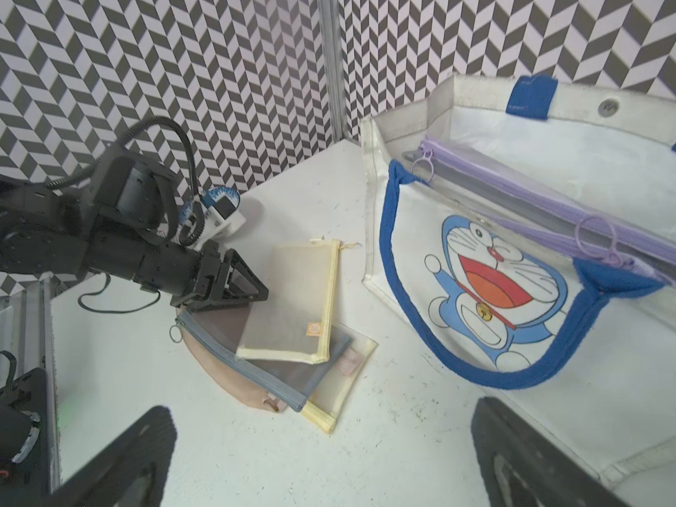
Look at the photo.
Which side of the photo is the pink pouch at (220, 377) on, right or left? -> left
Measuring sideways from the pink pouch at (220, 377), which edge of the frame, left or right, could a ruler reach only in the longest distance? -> right
